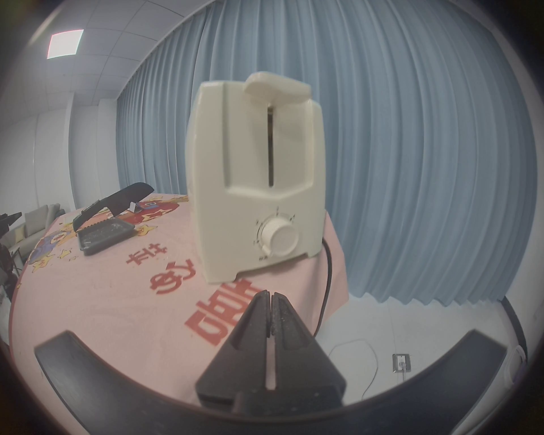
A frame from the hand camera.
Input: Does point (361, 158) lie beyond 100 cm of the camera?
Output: Nope.
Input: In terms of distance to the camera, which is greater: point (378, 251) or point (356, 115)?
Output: point (378, 251)
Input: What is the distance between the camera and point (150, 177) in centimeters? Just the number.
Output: 155.9
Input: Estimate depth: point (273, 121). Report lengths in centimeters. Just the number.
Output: 10.5
